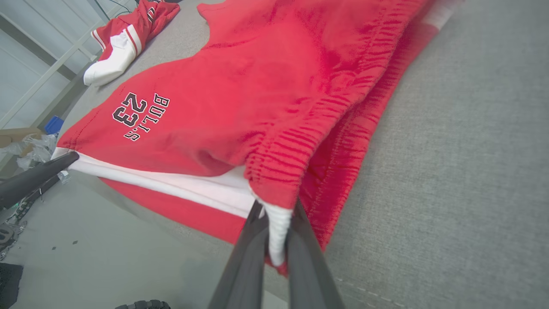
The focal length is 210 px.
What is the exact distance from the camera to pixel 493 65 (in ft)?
0.368

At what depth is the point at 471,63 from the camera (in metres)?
0.117

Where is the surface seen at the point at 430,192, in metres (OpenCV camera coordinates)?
(0.076, 0.019, 0.102)

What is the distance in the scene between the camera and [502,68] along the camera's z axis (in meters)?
0.110

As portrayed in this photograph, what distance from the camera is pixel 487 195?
3.62 inches

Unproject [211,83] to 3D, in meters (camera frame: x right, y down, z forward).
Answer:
(-0.056, -0.063, 0.189)

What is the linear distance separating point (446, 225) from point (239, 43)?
0.221 meters

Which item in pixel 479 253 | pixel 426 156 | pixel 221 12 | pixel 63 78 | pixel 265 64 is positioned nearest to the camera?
pixel 479 253

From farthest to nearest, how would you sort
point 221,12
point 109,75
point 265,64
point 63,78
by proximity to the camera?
point 63,78 > point 109,75 > point 221,12 > point 265,64

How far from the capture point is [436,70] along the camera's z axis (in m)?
0.123

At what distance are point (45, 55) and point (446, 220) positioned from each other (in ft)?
7.347

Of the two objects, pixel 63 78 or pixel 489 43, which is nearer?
pixel 489 43

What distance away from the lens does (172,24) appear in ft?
1.259

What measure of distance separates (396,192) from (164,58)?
13.71 inches

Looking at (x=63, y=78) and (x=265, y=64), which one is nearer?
(x=265, y=64)

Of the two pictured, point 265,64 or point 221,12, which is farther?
point 221,12

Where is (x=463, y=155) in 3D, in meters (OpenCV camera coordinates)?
(0.093, 0.001, 0.101)

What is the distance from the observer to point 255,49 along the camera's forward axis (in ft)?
0.627

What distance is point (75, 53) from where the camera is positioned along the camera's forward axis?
149.4 cm

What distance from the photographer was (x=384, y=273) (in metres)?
0.100

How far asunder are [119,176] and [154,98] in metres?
0.085

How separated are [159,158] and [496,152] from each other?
8.01 inches

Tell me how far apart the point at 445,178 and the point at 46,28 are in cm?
220.9
